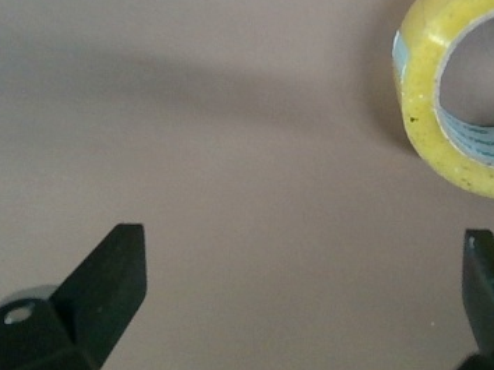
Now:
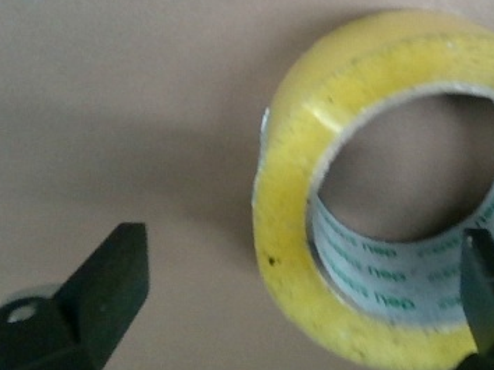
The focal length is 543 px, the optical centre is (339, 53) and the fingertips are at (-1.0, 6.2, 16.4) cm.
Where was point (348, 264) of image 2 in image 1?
[457, 132]
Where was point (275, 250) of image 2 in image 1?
[415, 113]
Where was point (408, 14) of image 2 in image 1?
out of view
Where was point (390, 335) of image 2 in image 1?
[487, 172]
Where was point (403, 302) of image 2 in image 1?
out of view
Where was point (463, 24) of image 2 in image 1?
out of view
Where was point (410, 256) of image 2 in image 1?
out of view
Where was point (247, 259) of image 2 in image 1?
[384, 135]
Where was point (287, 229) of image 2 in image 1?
[423, 99]
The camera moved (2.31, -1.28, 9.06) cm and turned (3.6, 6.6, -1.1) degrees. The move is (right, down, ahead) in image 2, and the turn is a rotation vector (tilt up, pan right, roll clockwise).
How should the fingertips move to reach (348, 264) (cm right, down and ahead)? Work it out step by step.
In image 1: (457, 132)
Lens distortion: small
With the camera's turn undone = (457, 132) rotated by (-3.6, -6.6, 1.1) degrees = (392, 167)
Shift in y = 167 - 264 = -97 px
Pixels from centre = 167 - 53 = 114 px
Depth = (focal length * move down - pixels from centre * move ahead) / shift = (543 * (-1.28) - 114 * 9.06) / (-97) = (-695.04 - 1032.84) / (-97) = -1727.88 / (-97) = 17.8 cm
Right of the camera = (x - centre x) * depth / focal length = (348 - 339) * 17.8 / 543 = 0.3 cm
Down from the camera = (y - centre y) * depth / focal length = (264 - 53) * 17.8 / 543 = 6.9 cm
From the fingertips = (right, down, depth) - fingertips = (0.3, 6.9, 17.8) - (-1.0, 6.2, 16.4) = (1.3, 0.7, 1.4) cm
Between the fingers? maybe
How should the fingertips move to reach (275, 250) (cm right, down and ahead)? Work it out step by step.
In image 1: (415, 113)
Lens distortion: small
With the camera's turn undone = (415, 113) rotated by (-3.6, -6.6, 1.1) degrees = (351, 148)
Shift in y = 148 - 250 = -102 px
Pixels from centre = 148 - 53 = 95 px
Depth = (focal length * move down - pixels from centre * move ahead) / shift = (543 * (-1.28) - 95 * 9.06) / (-102) = (-695.04 - 860.7) / (-102) = -1555.74 / (-102) = 15.3 cm
Right of the camera = (x - centre x) * depth / focal length = (275 - 339) * 15.3 / 543 = -1.8 cm
Down from the camera = (y - centre y) * depth / focal length = (250 - 53) * 15.3 / 543 = 5.6 cm
From the fingertips = (right, down, depth) - fingertips = (-1.8, 5.6, 15.3) - (-1.0, 6.2, 16.4) = (-0.8, -0.6, -1.1) cm
Between the fingers? yes
